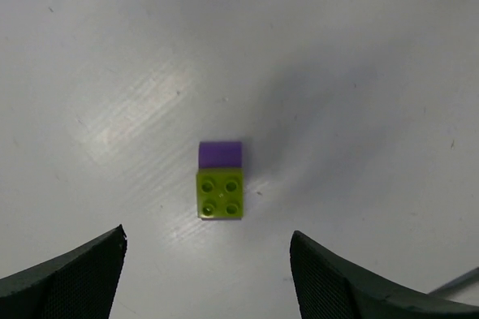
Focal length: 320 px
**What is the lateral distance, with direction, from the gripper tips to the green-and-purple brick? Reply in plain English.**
Something like 0.6 cm right.

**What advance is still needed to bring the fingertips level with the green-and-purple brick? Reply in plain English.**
Roughly 6.3 cm ahead of the tips.

